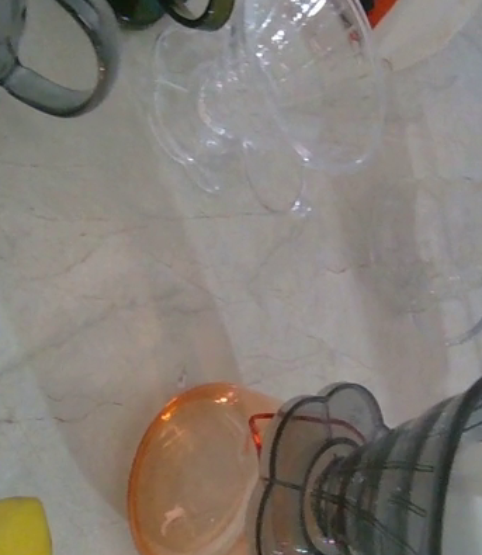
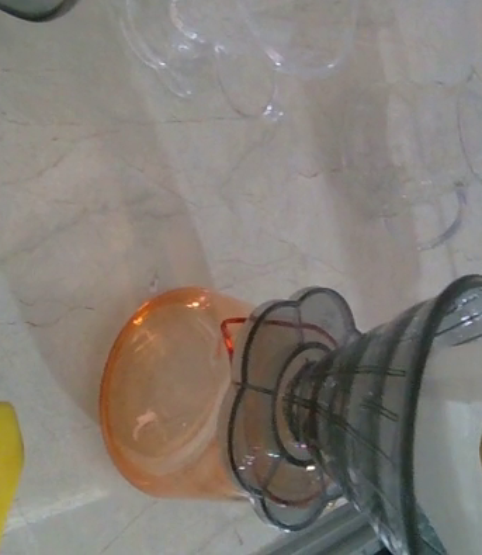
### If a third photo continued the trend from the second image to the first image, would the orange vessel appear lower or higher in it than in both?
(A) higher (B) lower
B

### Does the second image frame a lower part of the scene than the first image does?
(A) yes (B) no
A

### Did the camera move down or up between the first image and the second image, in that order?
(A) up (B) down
B

